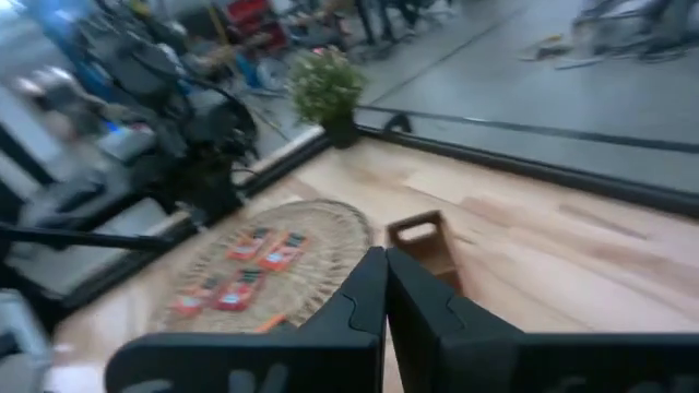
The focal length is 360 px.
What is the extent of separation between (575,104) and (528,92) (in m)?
0.430

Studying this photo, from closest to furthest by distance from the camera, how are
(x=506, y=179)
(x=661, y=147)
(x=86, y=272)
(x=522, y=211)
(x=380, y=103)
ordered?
(x=522, y=211), (x=506, y=179), (x=86, y=272), (x=661, y=147), (x=380, y=103)

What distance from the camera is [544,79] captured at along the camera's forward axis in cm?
270.1

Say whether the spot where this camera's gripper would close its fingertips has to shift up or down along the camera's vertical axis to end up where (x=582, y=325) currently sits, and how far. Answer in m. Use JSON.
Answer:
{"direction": "down", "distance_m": 0.097}

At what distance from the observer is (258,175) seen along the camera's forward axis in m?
0.845

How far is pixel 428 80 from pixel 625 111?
1.942m

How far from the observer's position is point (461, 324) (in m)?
0.061

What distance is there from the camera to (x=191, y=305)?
54.5 cm

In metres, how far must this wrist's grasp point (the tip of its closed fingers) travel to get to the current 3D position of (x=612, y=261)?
0.361

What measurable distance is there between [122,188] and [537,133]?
7.196 ft

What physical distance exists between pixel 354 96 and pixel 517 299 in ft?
1.698

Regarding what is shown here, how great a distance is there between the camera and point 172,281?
633 millimetres

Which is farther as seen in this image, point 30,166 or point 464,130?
point 30,166

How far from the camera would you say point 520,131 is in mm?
2271

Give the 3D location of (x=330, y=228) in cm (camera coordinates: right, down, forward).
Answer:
(-3.3, 5.0, 57.7)

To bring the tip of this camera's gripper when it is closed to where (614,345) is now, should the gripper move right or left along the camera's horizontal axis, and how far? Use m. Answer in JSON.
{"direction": "right", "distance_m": 0.016}

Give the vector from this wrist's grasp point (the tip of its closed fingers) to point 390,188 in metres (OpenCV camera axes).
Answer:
(0.058, -0.035, 0.508)

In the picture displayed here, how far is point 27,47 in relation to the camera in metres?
3.570

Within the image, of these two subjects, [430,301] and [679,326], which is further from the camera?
[679,326]

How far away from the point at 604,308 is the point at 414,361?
0.340m

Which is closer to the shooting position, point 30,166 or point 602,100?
point 602,100

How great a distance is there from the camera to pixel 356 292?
74mm

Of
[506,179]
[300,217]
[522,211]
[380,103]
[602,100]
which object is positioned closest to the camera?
[522,211]

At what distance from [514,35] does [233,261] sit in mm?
4031

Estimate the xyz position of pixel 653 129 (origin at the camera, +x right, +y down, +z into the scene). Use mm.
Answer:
(1556, -352, 1807)

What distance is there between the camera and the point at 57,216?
3.198 ft

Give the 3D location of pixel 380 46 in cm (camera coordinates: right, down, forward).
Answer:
(43.7, -220.8, 516.4)
